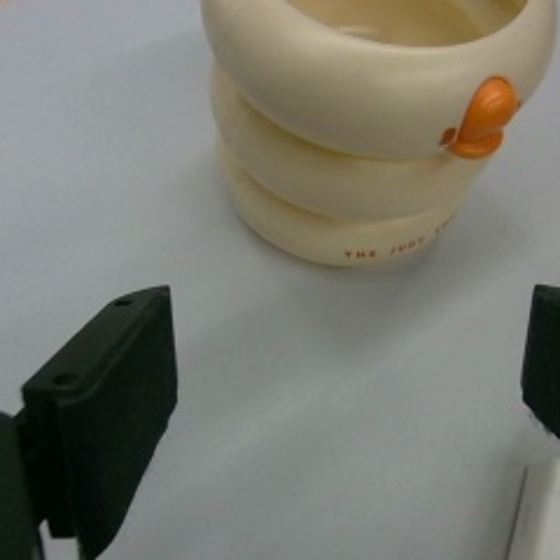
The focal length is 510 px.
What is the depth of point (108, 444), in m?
0.070
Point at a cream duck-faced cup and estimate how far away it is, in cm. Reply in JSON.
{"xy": [369, 89], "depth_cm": 12.2}
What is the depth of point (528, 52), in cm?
13.2
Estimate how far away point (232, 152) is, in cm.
16.9
